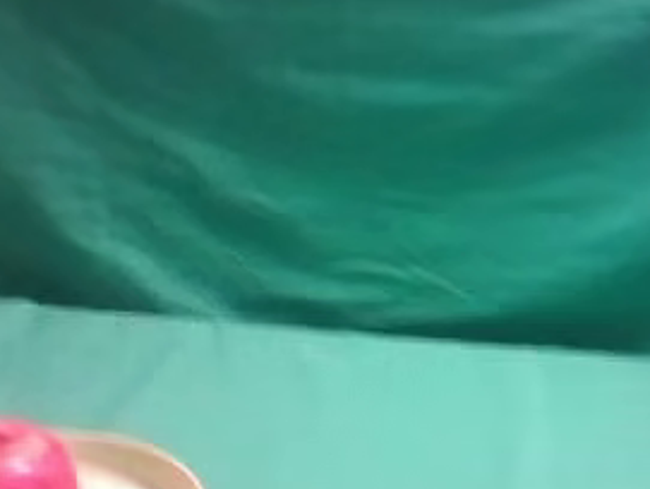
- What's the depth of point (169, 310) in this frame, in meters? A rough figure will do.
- 0.84 meters from the camera.
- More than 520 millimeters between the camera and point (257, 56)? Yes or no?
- yes
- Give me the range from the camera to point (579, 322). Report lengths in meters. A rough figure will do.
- Roughly 0.77 meters from the viewpoint.
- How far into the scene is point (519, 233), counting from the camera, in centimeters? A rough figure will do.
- That's 76 centimeters.
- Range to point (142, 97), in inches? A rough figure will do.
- I'd estimate 31 inches.
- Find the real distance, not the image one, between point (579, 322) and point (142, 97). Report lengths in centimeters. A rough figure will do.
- Estimated: 32 centimeters.
